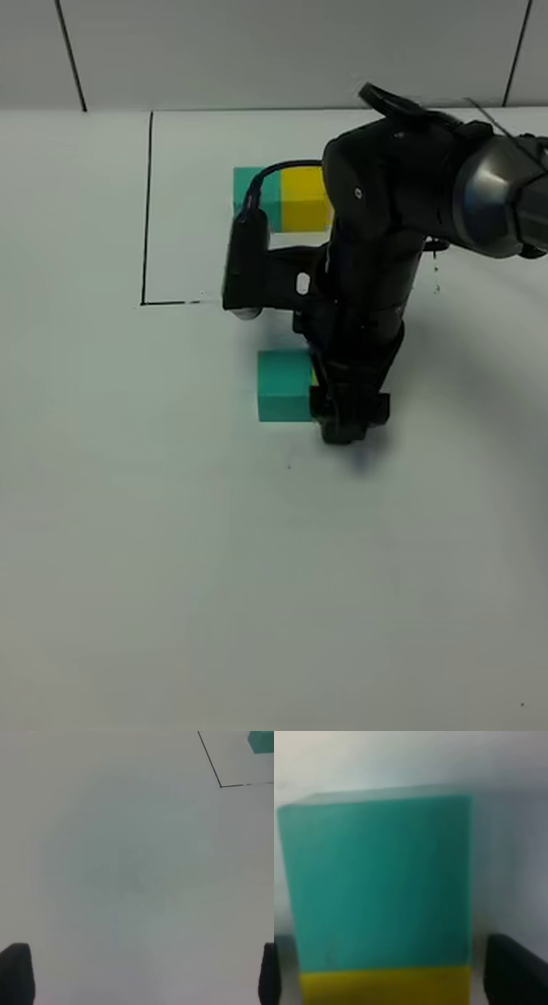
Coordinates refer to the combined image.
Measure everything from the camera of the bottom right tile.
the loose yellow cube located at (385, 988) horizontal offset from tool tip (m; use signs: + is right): 0.002
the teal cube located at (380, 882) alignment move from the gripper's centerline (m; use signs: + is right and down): 0.000, -0.037
